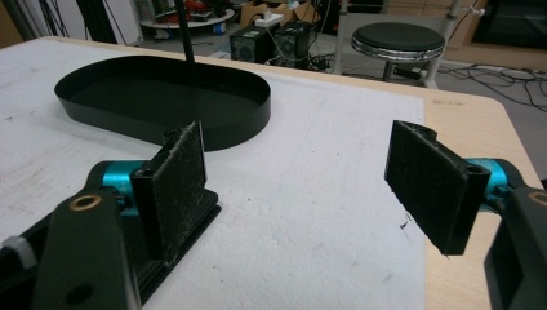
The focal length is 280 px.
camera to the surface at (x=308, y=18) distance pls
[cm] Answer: 246.6 cm
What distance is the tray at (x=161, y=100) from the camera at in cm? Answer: 38.9 cm
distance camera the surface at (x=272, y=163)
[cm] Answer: 28.1 cm
